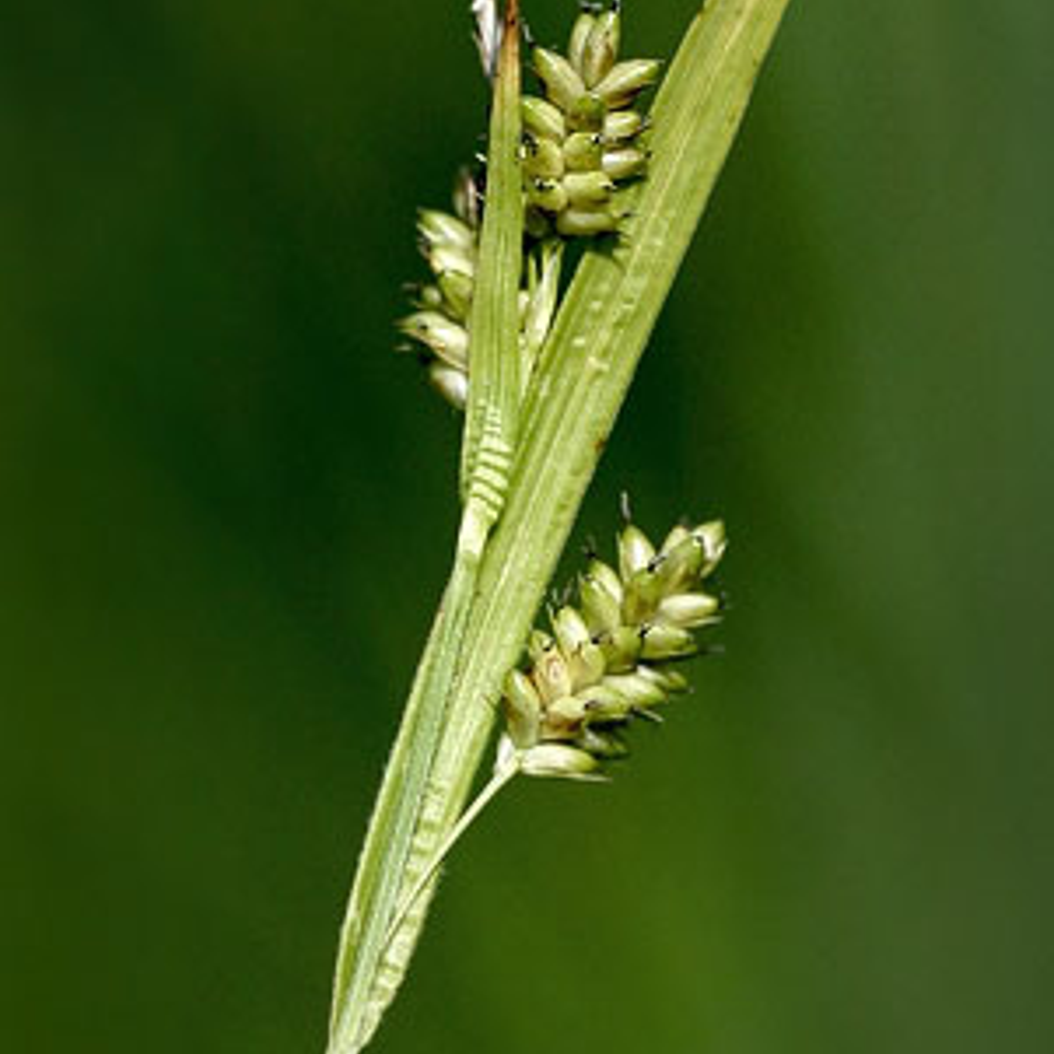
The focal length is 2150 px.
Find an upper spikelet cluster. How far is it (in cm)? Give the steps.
Position in the image: (555, 190)
Edge pixels: (432, 379), (618, 5)
Apparent size = √((618 - 432)² + (379 - 5)²) = 418 px
Actual size ≈ 1.7 cm
Distance = focal length · actual size / apparent size = 2150 · 1.7 / 418 = 8.7 cm
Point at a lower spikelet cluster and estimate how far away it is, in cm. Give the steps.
Position in the image: (611, 653)
Edge pixels: (519, 772), (716, 519)
Apparent size = √((716 - 519)² + (772 - 519)²) = 321 px
Actual size ≈ 1.3 cm
Distance = focal length · actual size / apparent size = 2150 · 1.3 / 321 = 8.7 cm
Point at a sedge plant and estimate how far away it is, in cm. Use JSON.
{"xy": [555, 407], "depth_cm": 8.4}
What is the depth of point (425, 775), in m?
0.082
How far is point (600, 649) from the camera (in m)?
0.087
